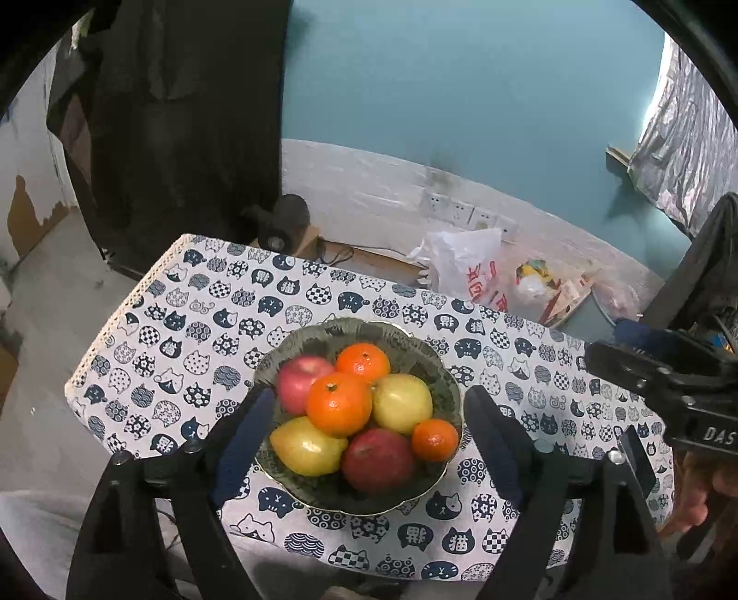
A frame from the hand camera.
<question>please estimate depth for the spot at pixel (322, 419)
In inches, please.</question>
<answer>Its depth is about 9.5in.</answer>
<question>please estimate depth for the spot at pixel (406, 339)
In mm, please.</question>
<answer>Looks like 369mm.</answer>
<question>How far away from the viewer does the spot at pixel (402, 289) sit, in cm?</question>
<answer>About 45.9cm.</answer>
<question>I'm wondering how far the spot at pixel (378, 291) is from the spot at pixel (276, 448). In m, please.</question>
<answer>approx 0.282m</answer>
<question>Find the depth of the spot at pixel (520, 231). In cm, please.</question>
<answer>I'd estimate 83.1cm.</answer>
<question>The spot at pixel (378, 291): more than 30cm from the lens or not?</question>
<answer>Yes</answer>
